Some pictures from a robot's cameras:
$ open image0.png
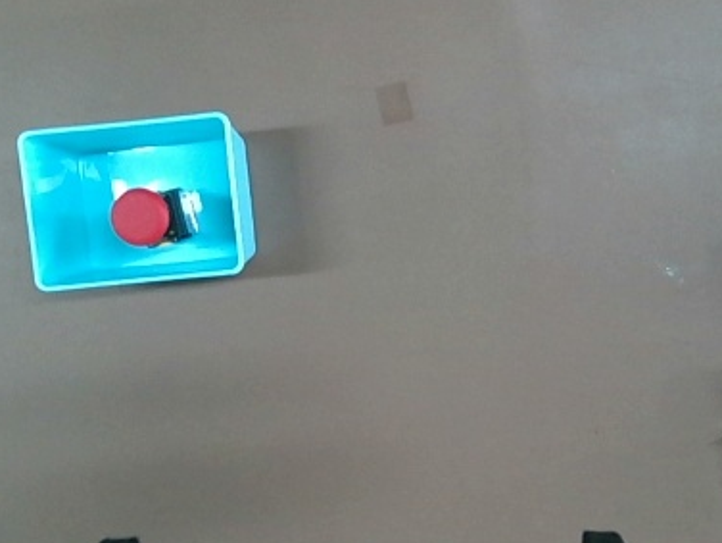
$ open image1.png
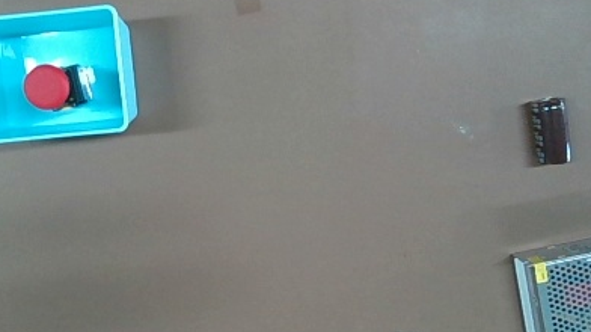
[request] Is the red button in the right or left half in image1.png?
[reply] left
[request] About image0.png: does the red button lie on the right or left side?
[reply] left
